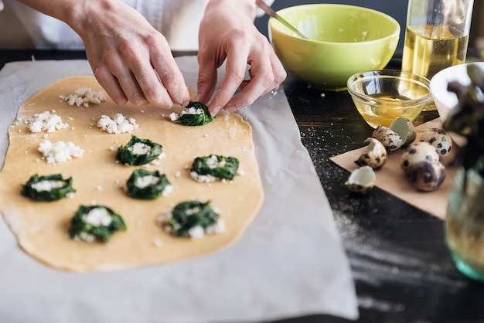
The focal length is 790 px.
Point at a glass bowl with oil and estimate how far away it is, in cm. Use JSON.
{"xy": [389, 95], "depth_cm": 118.7}
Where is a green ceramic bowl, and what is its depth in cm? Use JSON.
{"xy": [333, 42], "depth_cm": 121.7}
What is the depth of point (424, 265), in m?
0.899
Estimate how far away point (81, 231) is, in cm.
92.6
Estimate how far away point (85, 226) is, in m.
0.926
